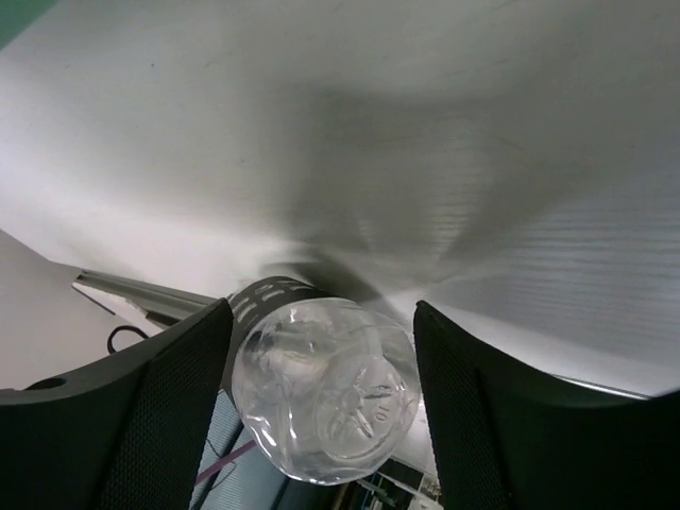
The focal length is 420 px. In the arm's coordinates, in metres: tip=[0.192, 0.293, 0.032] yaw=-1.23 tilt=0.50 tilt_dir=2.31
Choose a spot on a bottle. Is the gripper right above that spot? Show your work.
Bottle: at (295, 409)
Spot straight below the gripper: (322, 307)
Error right in the picture ≈ 0.009 m (as if seen from straight overhead; perspective puts the point's pixel left of the landing spot)
Error up in the picture ≈ -0.002 m
Picture right, in the arm's axes = (cos(yaw), sin(yaw)) = (cos(-1.23), sin(-1.23)) = (0.334, -0.942)
Picture up, in the arm's axes = (-sin(yaw), cos(yaw)) = (0.942, 0.334)
Move = error right × picture right + error up × picture up = 0.009 × (0.334, -0.942) + (-0.002) × (0.942, 0.334) = (0.001, -0.009) m
New position = tip + move = (0.192, 0.293) + (0.001, -0.009) = (0.193, 0.284) m
Length of the move = √(0.001² + (-0.009)²) = 0.009 m
Lined up (within 0.02 m)? 0.009 < 0.02, so yes
